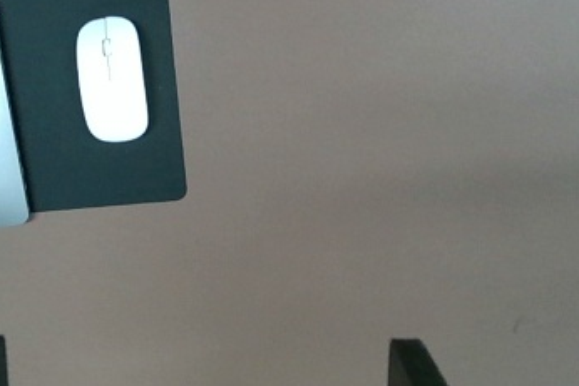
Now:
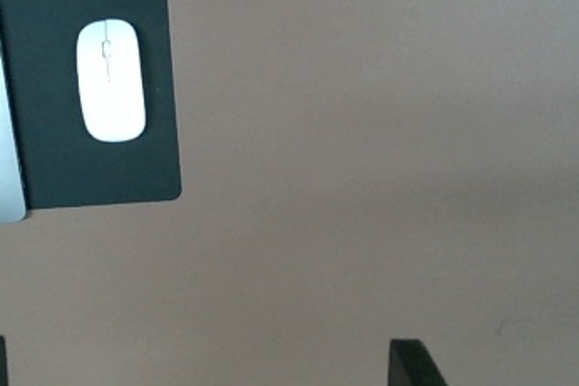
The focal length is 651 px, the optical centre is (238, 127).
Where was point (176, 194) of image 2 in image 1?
[181, 194]
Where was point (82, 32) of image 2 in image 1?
[82, 30]
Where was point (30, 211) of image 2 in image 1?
[33, 214]
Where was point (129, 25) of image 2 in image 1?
[130, 22]
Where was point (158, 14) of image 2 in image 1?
[158, 10]
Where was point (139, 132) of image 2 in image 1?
[142, 132]
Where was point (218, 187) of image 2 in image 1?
[224, 186]
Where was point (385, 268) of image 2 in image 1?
[397, 265]
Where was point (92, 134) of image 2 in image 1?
[94, 134]
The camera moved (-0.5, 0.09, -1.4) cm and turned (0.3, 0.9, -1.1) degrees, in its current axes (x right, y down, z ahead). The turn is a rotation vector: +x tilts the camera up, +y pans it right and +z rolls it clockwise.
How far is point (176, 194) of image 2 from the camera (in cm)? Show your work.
Match in image 1: (181, 194)
Lens distortion: small
With the camera's turn undone = (181, 194) rotated by (-0.3, -0.9, 1.1) degrees = (169, 196)
Shift in x = 169 − 176 = -7 px, too small to triangulate
Depth ≈ 62.9 cm
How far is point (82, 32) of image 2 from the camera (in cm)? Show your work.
Match in image 1: (82, 30)
Lens distortion: small
With the camera's turn undone = (82, 30) rotated by (-0.3, -0.9, 1.1) degrees = (73, 30)
Shift in x = 73 − 82 = -9 px, too small to triangulate
Depth ≈ 60.2 cm
